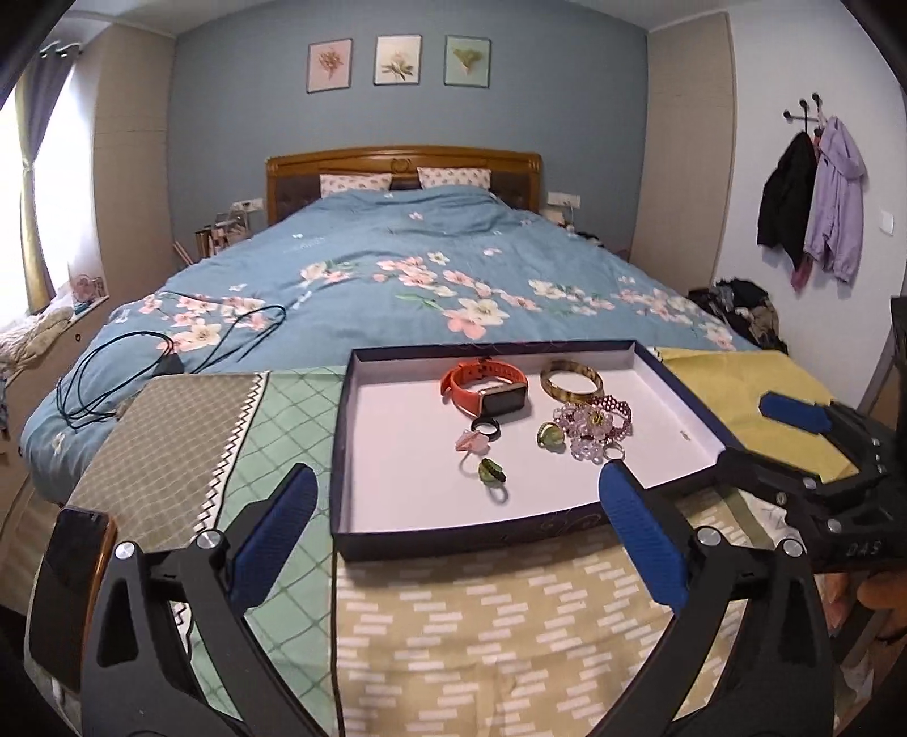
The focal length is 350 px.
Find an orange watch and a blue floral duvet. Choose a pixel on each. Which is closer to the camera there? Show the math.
Orange watch: pixel (508, 397), depth ≈ 27.8 cm
Blue floral duvet: pixel (445, 265), depth ≈ 89.8 cm
Compare the depths: 27.8 < 89.8
Answer: orange watch
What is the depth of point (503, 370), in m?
0.323
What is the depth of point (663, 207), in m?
1.998
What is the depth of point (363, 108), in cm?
176.4
